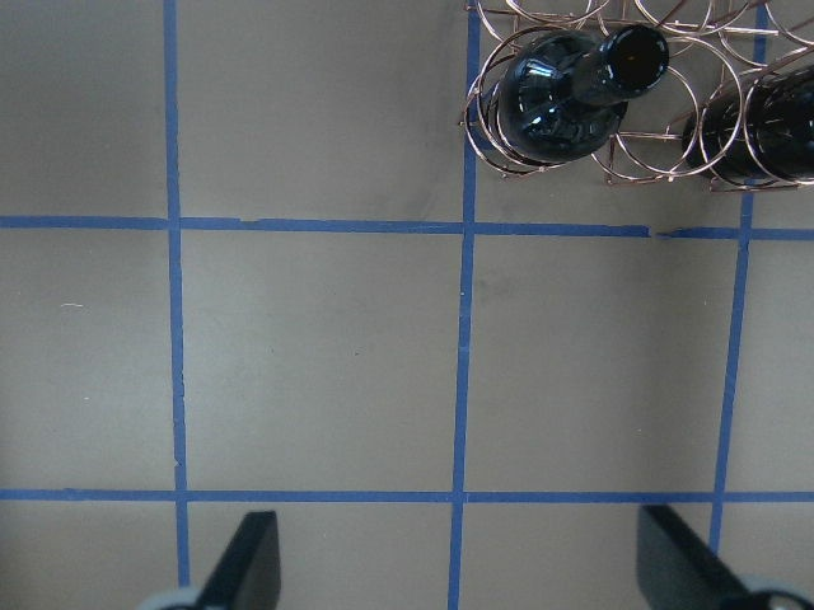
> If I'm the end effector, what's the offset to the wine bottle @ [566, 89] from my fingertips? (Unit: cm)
right by 6.5, up by 15.2, forward by 14.3
